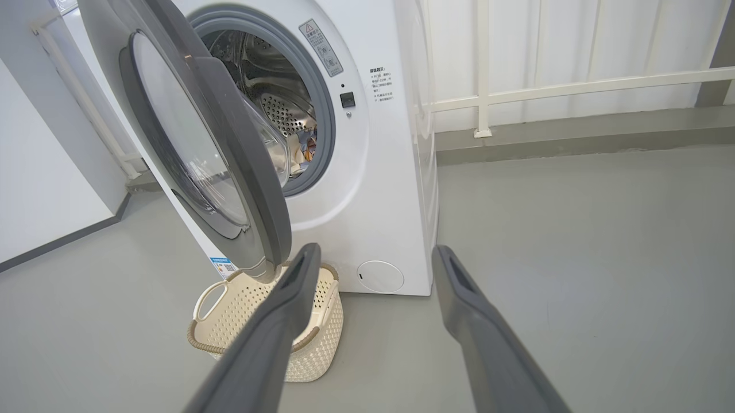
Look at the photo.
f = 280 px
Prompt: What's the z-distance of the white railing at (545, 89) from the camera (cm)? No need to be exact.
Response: 99 centimetres

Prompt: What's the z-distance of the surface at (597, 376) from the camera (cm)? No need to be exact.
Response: 42 centimetres

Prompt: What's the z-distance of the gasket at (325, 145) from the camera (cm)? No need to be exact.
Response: 48 centimetres

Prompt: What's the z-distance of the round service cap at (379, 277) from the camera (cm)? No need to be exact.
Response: 60 centimetres

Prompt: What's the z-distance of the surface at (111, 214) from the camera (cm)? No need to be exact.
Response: 133 centimetres

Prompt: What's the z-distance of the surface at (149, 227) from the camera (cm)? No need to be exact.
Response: 125 centimetres

